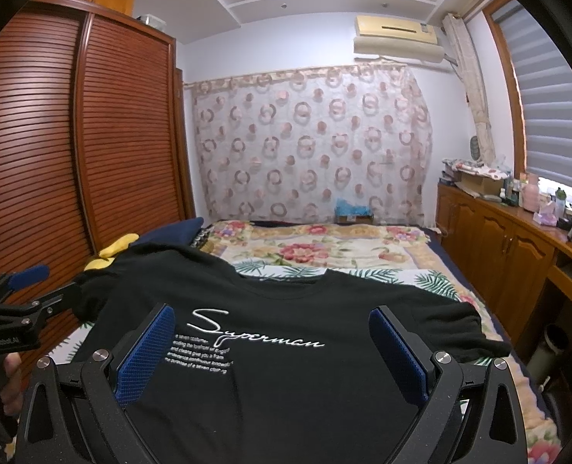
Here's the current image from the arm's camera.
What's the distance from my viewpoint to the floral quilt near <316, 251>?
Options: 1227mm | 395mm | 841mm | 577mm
1227mm
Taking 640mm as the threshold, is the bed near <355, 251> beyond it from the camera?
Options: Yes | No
Yes
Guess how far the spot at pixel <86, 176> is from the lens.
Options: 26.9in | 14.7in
26.9in
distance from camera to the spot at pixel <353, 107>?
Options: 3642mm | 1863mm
1863mm
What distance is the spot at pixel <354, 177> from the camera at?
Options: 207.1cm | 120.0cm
207.1cm
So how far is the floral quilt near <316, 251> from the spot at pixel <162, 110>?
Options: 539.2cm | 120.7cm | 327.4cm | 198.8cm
120.7cm
